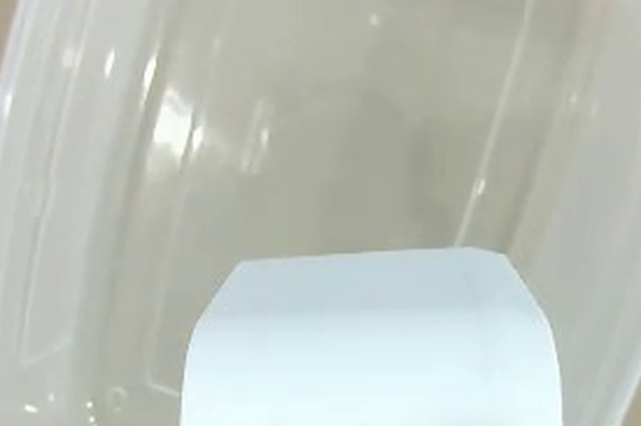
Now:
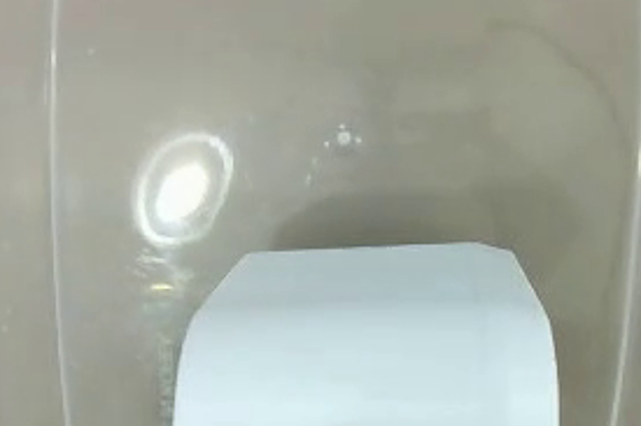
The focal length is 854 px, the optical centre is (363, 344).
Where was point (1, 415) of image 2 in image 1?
[153, 123]
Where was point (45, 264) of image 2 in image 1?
[209, 48]
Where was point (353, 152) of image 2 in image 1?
[378, 34]
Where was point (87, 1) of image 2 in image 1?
out of view
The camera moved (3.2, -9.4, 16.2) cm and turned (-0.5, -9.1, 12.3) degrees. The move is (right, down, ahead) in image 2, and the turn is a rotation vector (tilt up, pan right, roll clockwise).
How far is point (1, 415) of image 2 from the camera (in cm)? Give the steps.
Same point in image 1: (153, 123)
Lens distortion: too large to triangulate
Depth ≈ 18.0 cm
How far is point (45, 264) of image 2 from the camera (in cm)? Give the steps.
Same point in image 1: (209, 48)
Lens distortion: too large to triangulate
Depth ≈ 16.8 cm
